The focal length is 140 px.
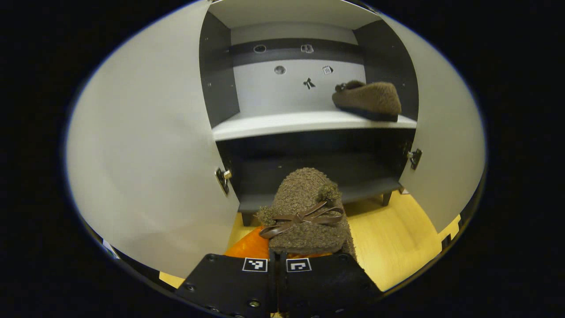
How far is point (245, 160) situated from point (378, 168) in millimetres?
481

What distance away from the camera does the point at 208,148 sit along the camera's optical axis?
22.0cm

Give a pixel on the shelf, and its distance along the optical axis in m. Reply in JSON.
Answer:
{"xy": [283, 123], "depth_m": 0.272}

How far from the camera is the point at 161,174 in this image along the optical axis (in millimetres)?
112

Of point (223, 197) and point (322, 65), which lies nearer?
point (223, 197)

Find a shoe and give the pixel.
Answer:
(305, 212)

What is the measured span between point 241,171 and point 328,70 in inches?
21.23

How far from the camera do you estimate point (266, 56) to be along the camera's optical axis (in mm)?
386

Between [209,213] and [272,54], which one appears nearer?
[209,213]

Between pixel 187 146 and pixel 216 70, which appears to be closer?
pixel 187 146

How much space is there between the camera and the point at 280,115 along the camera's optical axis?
35.7cm

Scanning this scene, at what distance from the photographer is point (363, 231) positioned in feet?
1.030

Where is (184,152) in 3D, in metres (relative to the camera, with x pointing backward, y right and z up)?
(-0.157, -0.130, 0.013)

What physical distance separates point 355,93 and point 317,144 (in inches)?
11.72

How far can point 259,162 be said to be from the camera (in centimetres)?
50.9

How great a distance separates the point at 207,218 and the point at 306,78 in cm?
56.5

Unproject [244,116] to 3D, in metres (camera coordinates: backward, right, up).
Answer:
(-0.394, -0.113, 0.151)

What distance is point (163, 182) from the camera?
4.46 inches

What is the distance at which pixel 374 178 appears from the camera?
357 millimetres
